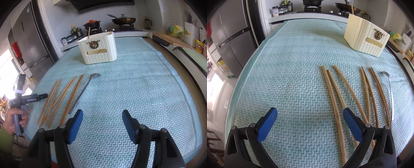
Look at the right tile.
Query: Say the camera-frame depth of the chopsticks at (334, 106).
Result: 12.7 centimetres
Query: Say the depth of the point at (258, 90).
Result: 14.5 centimetres
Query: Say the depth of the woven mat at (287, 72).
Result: 17.0 centimetres
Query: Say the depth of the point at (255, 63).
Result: 19.0 centimetres
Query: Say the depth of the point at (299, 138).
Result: 10.1 centimetres
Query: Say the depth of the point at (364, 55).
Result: 22.5 centimetres
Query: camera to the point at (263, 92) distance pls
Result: 14.2 centimetres
